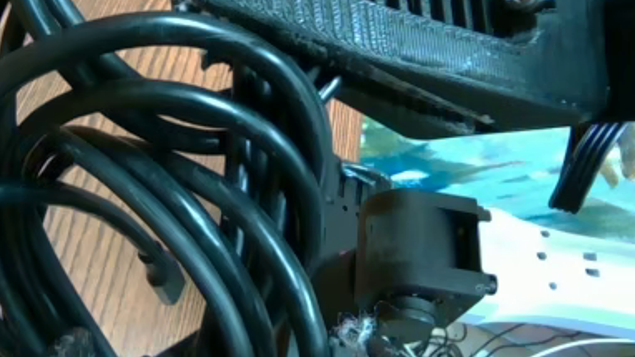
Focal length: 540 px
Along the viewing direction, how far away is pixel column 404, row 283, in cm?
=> 31.7
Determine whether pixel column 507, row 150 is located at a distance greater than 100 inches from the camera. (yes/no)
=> no
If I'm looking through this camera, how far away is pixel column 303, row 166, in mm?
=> 94
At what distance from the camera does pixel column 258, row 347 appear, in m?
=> 0.097
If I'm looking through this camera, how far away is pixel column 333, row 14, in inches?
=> 3.6
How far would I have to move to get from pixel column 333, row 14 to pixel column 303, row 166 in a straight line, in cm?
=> 2.6
